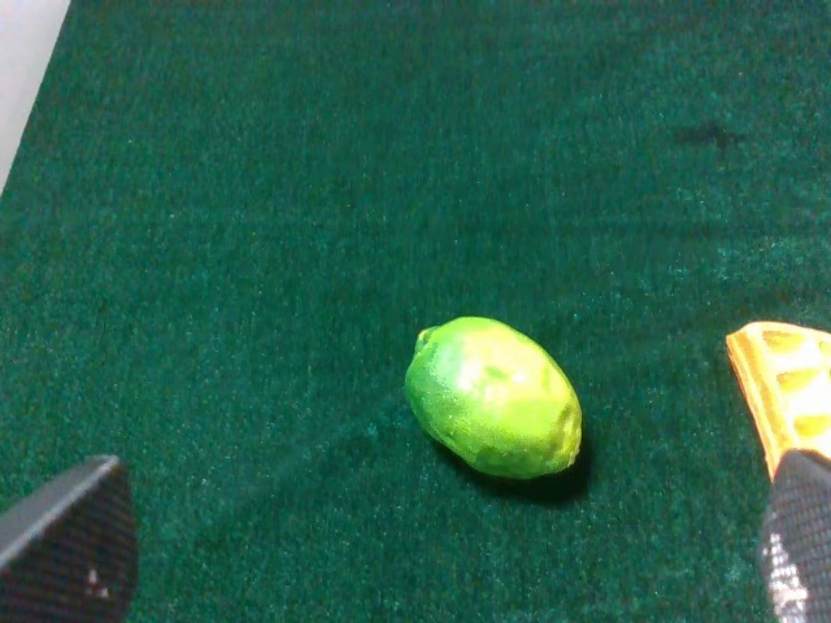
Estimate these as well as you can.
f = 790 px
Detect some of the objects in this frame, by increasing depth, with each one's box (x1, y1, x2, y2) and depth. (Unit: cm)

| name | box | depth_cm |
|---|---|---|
| green lime | [405, 317, 582, 479] | 33.3 |
| yellow waffle | [726, 322, 831, 480] | 36.5 |

